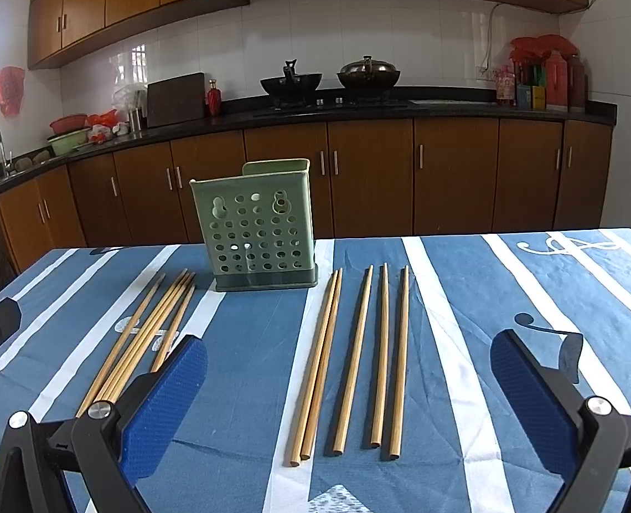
Depth check: which is nearer the camera, the point at <212, 455> or the point at <274, 347>?
the point at <212, 455>
i need the depth for the table located at <627, 298>
A rough figure will do. Don't use digits.
twenty-nine centimetres
Please verify whether the lens is less than 20 centimetres from the point at <284, 280>.
no
Where along the depth axis is the point at <363, 44>, counting from the camera? A rough figure will do. Don't use digits.
one hundred sixty-six centimetres
camera to the point at <459, 41> distance pls
A rough figure will do. Don't use digits.
one hundred fifty-eight centimetres
Which is closest to the camera between the point at <469, 40> and the point at <274, 226>?
the point at <274, 226>
